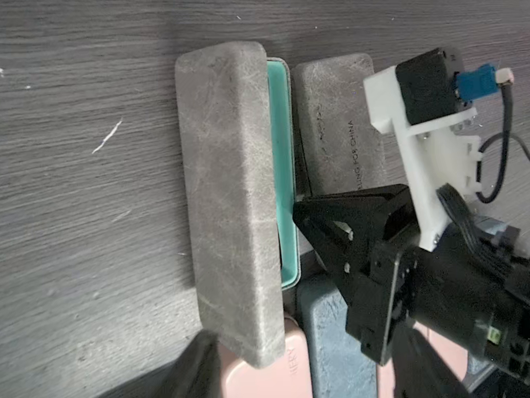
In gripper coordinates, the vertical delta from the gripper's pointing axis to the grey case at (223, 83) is 4.3 cm up.
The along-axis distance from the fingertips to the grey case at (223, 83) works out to 10.4 cm.
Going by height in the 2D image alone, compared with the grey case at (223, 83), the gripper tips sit lower.
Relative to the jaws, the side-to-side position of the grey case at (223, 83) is 3.7 cm left.
